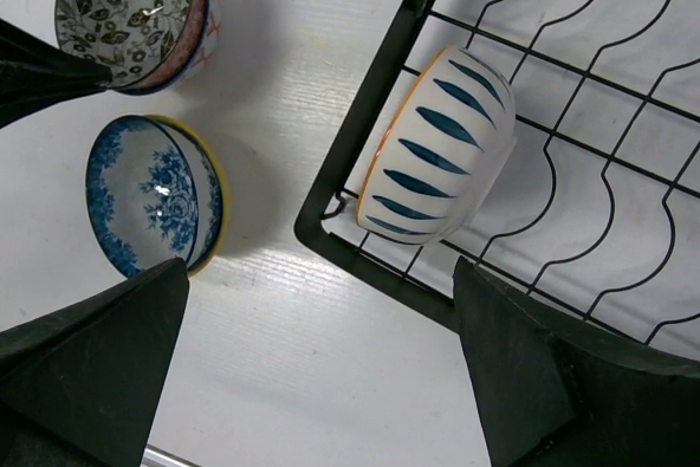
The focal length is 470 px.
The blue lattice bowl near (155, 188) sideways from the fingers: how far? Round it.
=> Left: 14 cm
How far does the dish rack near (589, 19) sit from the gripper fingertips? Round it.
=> 25 cm
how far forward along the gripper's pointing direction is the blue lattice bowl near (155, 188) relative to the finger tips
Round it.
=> 17 cm
